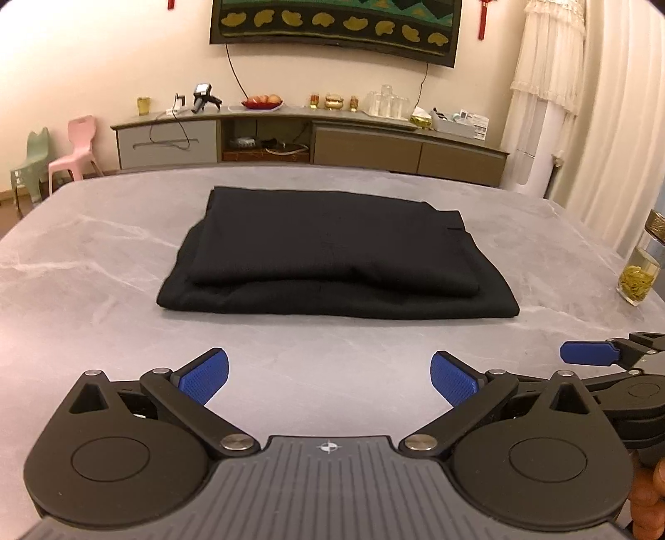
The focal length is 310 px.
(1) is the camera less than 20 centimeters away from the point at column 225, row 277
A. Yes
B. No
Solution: B.
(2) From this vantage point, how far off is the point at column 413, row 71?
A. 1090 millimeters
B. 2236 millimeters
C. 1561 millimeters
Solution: C.
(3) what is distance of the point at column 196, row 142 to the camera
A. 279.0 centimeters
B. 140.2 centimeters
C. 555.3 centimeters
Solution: B.
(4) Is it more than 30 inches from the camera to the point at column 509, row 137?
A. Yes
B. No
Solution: A.
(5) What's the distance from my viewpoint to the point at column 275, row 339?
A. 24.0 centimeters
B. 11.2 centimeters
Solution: A.
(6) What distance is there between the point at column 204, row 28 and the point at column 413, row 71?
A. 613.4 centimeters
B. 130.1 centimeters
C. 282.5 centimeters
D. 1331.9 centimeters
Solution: B.
